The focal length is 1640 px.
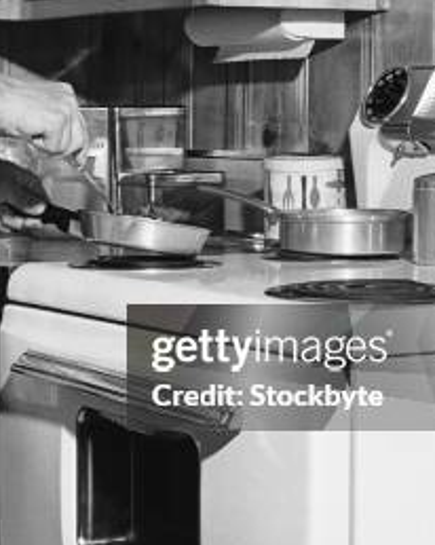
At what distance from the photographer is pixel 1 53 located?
3434 millimetres

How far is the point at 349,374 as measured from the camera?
5.35 ft

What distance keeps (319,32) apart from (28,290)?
0.76 m

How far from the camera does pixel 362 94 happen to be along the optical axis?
2.63m

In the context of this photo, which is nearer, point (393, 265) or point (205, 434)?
point (205, 434)

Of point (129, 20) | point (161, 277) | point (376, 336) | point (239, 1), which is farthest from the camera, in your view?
point (129, 20)

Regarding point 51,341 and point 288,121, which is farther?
point 288,121

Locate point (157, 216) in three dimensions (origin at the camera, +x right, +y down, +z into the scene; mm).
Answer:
(-99, -92, 2702)

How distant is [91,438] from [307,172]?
2.18ft

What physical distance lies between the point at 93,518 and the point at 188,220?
31.8 inches

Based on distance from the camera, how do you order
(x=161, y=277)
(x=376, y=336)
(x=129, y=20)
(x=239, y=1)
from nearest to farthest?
(x=376, y=336) → (x=161, y=277) → (x=239, y=1) → (x=129, y=20)

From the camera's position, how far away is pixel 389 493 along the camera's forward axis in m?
1.67

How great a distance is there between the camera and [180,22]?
3048 mm

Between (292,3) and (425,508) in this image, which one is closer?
(425,508)

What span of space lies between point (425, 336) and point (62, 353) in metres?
0.51

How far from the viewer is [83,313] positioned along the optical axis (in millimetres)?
2006

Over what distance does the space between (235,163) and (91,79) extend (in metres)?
0.62

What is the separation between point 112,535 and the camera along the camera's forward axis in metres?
2.06

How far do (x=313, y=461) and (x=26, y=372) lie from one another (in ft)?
1.77

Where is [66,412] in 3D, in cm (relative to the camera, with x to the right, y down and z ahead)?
(-19, 17, 203)

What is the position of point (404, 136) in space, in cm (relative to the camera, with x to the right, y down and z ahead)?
(28, -20, 246)

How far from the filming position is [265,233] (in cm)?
261

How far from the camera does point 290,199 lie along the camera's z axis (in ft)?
8.32
